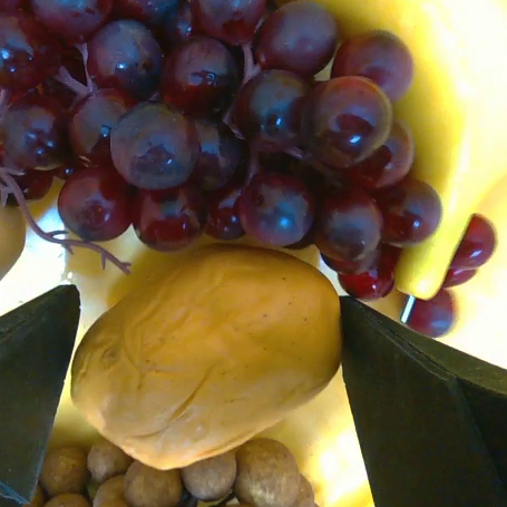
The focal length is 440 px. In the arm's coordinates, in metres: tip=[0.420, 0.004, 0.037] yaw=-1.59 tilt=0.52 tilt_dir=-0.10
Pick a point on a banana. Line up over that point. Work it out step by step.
Banana: at (462, 27)
Going straight down, the gripper lands at: (204, 302)
Offset right in the image ≈ 0.057 m
Offset up in the image ≈ 0.084 m
Image right, in the arm's axes = (cos(yaw), sin(yaw)) = (cos(-1.59), sin(-1.59)) = (-0.019, -1.000)
Image up, in the arm's axes = (-sin(yaw), cos(yaw)) = (1.000, -0.019)
Move = offset right × image right + offset up × image up = 0.057 × (-0.019, -1.000) + 0.084 × (1.000, -0.019) = (0.083, -0.059) m
Target = tip + move = (0.420, 0.004) + (0.083, -0.059) = (0.503, -0.055) m
Length of the move = √(0.083² + (-0.059)²) = 0.102 m
Lined up already (within 0.02 m)? 0.102 ≥ 0.02, so no
